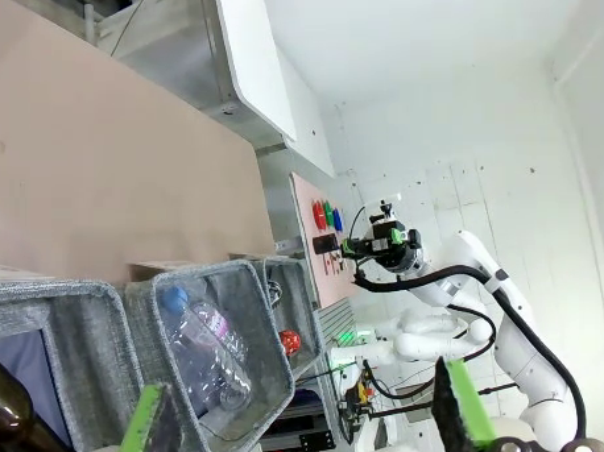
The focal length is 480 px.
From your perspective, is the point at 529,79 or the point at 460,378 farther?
the point at 529,79

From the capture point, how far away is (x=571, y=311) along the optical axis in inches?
131.58

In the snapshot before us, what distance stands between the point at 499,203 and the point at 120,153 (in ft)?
11.274

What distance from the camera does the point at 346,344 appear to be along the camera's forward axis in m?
2.498

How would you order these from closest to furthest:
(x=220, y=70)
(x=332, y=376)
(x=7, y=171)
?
(x=7, y=171), (x=220, y=70), (x=332, y=376)

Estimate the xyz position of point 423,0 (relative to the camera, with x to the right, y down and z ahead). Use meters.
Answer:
(0.662, -1.222, 2.339)

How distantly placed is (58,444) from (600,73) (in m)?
3.499

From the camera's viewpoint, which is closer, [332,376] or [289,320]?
[289,320]

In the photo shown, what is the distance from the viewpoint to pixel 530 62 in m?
3.489

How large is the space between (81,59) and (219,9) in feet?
2.730

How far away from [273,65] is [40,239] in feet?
4.715

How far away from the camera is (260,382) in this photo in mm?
719

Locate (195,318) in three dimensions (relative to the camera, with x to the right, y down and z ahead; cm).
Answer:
(-14.0, 12.1, 61.1)

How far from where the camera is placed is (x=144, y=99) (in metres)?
0.706

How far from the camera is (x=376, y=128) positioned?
377.7 centimetres

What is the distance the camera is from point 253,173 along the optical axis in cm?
115.3

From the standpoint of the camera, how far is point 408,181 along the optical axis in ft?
12.205

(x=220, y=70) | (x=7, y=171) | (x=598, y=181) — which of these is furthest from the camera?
(x=598, y=181)

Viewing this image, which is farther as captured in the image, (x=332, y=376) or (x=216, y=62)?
(x=332, y=376)

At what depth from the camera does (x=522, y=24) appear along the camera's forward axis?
278.6cm

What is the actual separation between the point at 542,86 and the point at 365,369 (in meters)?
2.666

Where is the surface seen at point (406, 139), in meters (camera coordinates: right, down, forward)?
(0.836, -0.698, 3.722)

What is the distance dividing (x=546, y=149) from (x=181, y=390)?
12.268ft
